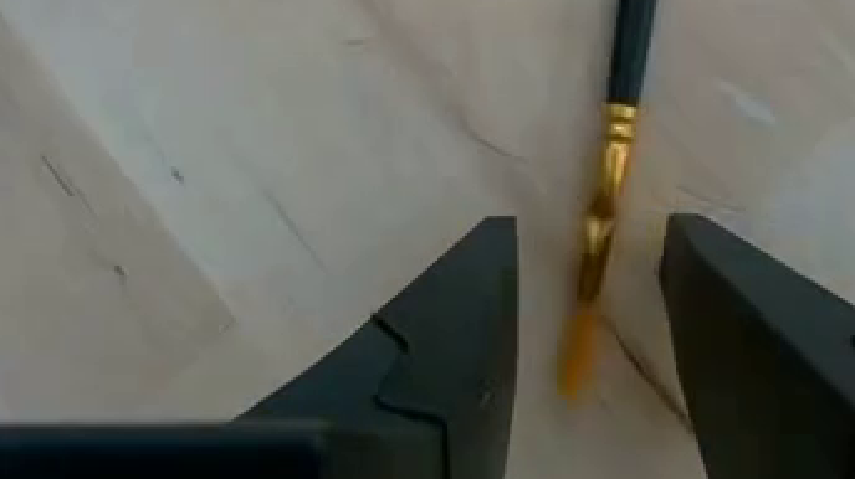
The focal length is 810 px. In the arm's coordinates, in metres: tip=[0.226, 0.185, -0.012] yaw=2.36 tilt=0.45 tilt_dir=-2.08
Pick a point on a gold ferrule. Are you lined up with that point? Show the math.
Gold ferrule: at (622, 112)
Where the gripper would land: (614, 259)
Offset right in the picture ~ 0.001 m
Offset up in the picture ~ 0.020 m
Picture right, in the arm's axes = (cos(yaw), sin(yaw)) = (cos(2.36), sin(2.36)) = (-0.710, 0.704)
Picture up, in the arm's axes = (-sin(yaw), cos(yaw)) = (-0.704, -0.710)
Move = offset right * picture right + offset up * picture up = 0.001 * (-0.710, 0.704) + 0.020 * (-0.704, -0.710) = (-0.015, -0.013) m
New position = tip + move = (0.226, 0.185) + (-0.015, -0.013) = (0.211, 0.172) m
Length of the move = sqrt((-0.015)**2 + (-0.013)**2) = 0.01985 m
Lined up (within 0.02 m)? 0.01985 < 0.02, so yes
